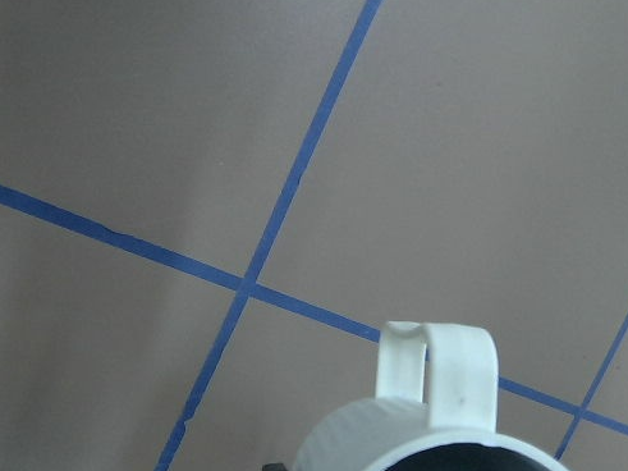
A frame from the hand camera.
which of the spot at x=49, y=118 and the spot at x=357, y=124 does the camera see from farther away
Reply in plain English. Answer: Out of the spot at x=49, y=118 and the spot at x=357, y=124, the one further from the camera is the spot at x=357, y=124.
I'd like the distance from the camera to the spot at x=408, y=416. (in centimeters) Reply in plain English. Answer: In camera coordinates, the spot at x=408, y=416 has a depth of 17.8 cm.
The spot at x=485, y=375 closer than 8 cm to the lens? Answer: no
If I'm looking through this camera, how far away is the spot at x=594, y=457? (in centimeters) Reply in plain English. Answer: Relative to the camera, the spot at x=594, y=457 sits at a depth of 62.0 cm.
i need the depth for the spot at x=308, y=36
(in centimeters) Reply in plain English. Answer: The z-distance from the camera to the spot at x=308, y=36 is 38.3 cm.
